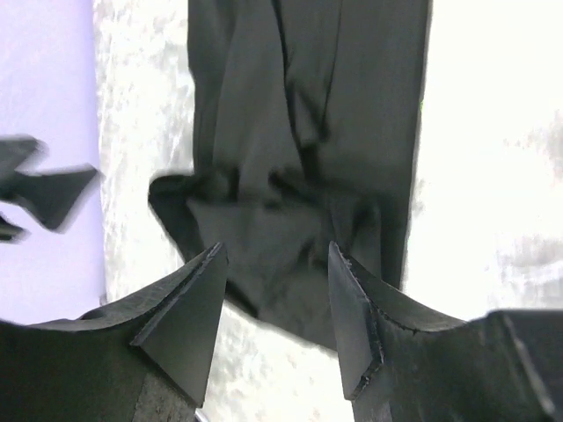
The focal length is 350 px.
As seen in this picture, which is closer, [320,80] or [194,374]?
[194,374]

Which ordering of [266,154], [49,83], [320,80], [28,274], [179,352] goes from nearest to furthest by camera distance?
[179,352] → [320,80] → [266,154] → [49,83] → [28,274]

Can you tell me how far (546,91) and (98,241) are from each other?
29.81 inches

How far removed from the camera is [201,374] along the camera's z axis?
0.110m

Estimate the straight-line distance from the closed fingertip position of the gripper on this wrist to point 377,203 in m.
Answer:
0.127

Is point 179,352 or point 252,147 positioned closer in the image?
point 179,352

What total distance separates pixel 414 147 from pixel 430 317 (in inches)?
7.48

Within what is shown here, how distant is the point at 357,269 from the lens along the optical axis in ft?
0.368

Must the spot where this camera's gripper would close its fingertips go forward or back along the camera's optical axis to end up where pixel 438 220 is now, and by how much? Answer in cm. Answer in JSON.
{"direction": "forward", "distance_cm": 8.8}

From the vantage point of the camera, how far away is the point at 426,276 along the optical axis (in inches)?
9.84

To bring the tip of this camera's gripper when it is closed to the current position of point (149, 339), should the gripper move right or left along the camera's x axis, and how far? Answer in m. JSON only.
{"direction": "left", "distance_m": 0.023}

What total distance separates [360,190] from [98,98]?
55.5 cm

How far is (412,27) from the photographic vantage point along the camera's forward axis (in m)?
0.224

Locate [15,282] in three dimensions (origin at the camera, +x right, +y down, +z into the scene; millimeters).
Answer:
(-499, 134, 625)

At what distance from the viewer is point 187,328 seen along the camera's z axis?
0.094m

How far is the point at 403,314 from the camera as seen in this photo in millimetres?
75

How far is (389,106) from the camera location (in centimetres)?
24.3

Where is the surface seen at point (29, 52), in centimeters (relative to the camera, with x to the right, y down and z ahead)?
(-41.1, -24.9, 54.3)

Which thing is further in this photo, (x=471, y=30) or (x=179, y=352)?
(x=471, y=30)

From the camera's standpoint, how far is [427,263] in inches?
9.74

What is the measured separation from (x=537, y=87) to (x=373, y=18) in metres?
0.113

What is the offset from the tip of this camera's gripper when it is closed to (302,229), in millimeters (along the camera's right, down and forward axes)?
(16, -3, 123)

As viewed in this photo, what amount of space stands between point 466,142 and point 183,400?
8.31 inches

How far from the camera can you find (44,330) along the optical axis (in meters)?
0.042

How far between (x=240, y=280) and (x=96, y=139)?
500 mm

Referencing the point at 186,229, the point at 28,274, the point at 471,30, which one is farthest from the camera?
the point at 28,274

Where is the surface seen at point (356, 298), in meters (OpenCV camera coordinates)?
(0.017, 0.023, 0.088)
